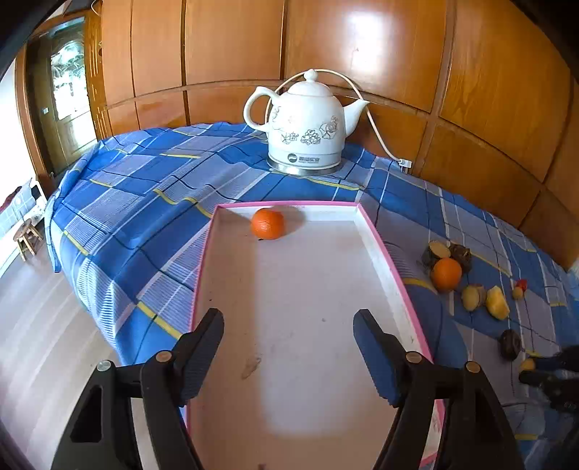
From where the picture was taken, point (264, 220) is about 23.7 cm away.
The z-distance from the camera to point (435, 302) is 18.8 cm.
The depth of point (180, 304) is 19.8 cm.
